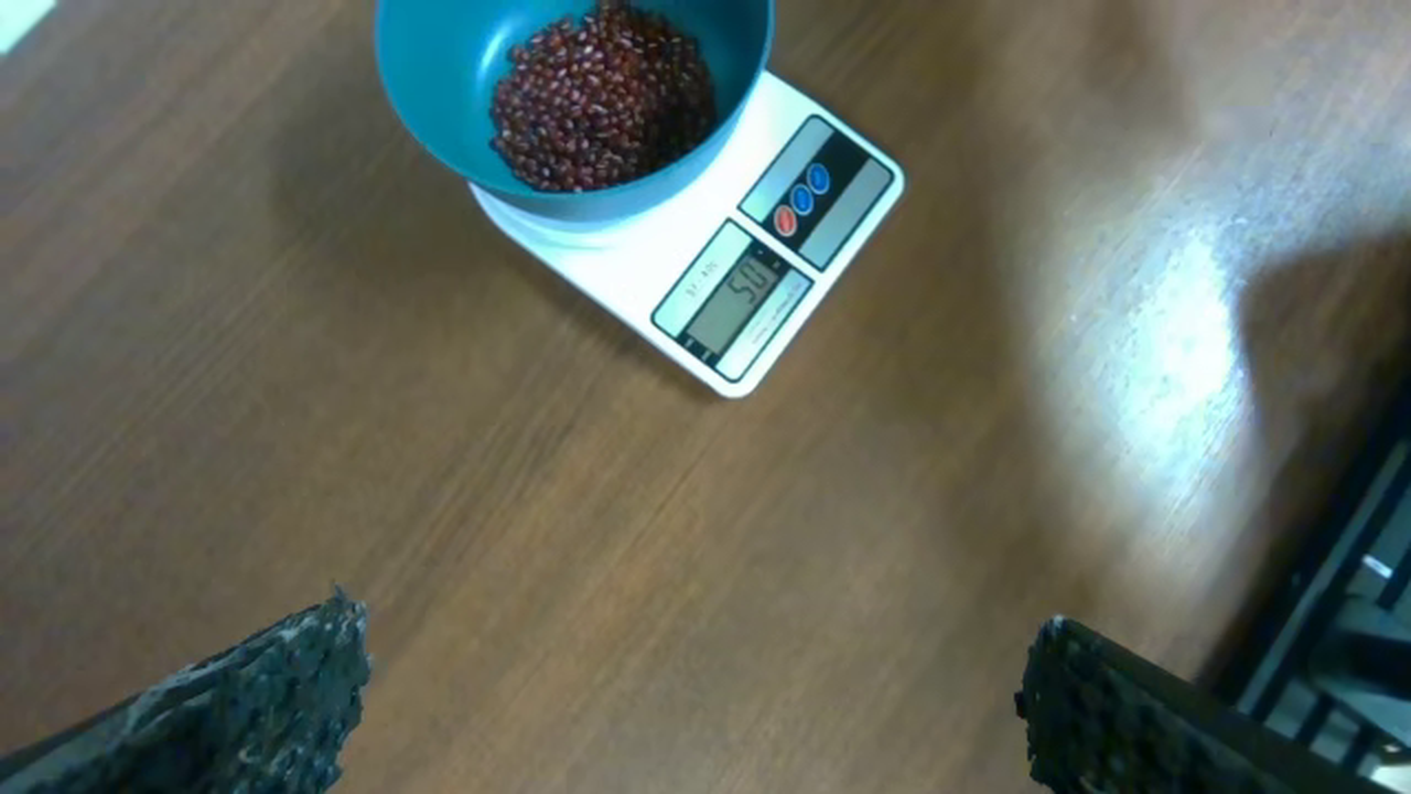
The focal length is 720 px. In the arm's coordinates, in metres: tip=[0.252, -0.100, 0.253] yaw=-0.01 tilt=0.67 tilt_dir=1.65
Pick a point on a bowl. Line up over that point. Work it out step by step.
Bowl: pixel (576, 100)
Where the gripper would land: (739, 576)
Offset right in the picture ≈ -0.079 m
Offset up in the picture ≈ 0.229 m
Picture right, in the arm's axes = (cos(yaw), sin(yaw)) = (cos(-0.01), sin(-0.01)) = (1.000, -0.010)
Picture up, in the arm's axes = (-sin(yaw), cos(yaw)) = (0.010, 1.000)
Move = offset right × picture right + offset up × picture up = -0.079 × (1.000, -0.010) + 0.229 × (0.010, 1.000) = (-0.077, 0.230) m
Target = tip + move = (0.252, -0.100) + (-0.077, 0.230) = (0.175, 0.130) m
Distance to move = √((-0.077)² + 0.230²) = 0.243 m
Lined up to begin with (within 0.02 m)? 0.243 ≥ 0.02, so no
